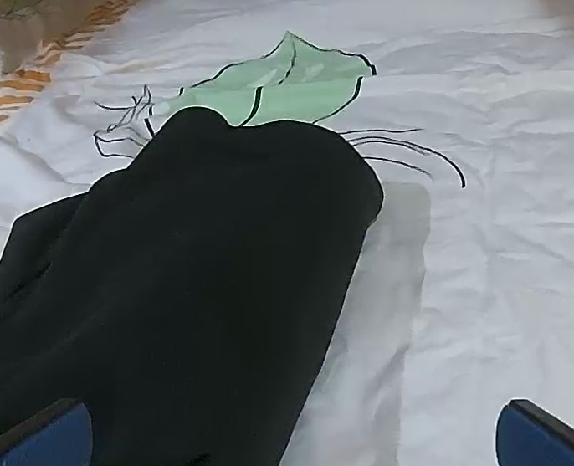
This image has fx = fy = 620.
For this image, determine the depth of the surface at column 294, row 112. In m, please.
0.568 metres
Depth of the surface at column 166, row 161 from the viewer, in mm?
387 millimetres
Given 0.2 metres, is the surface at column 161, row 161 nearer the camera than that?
no
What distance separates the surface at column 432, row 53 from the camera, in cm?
60.7 centimetres
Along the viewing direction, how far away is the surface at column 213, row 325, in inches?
11.2 inches
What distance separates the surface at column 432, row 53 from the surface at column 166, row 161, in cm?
34.1 centimetres
